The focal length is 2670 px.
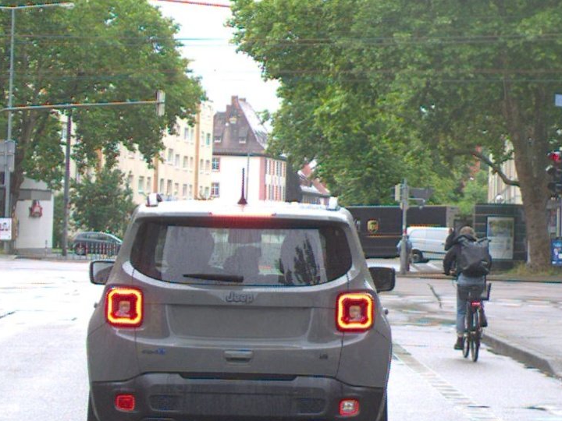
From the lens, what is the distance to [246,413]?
15009 mm

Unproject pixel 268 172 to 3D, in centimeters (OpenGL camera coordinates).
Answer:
(-7, 21, -1505)

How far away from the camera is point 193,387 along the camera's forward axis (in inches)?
590

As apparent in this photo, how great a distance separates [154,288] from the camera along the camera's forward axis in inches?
595

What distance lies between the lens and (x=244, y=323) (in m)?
15.1

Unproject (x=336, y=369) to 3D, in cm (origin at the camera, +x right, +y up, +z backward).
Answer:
(31, -89, -1505)

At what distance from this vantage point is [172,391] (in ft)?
49.1

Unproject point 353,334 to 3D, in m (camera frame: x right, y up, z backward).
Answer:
(0.41, -0.69, -15.11)

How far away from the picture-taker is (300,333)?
49.3 feet

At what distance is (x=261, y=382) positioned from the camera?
49.2ft

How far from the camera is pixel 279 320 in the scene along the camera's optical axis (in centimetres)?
1507

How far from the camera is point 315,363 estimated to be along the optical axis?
15.1 metres
